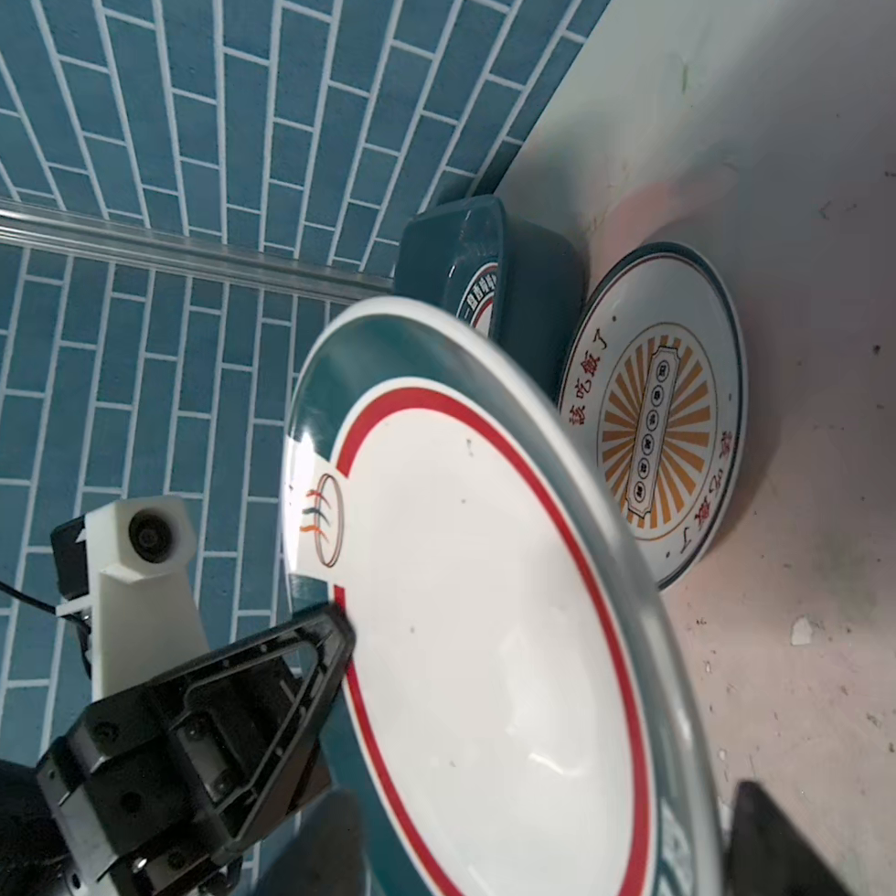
Operator: Would the hand remain short of the teal-and-red-rimmed plate at pixel (515,748) following a 3 cm forward move along its axis?
Robot: Yes
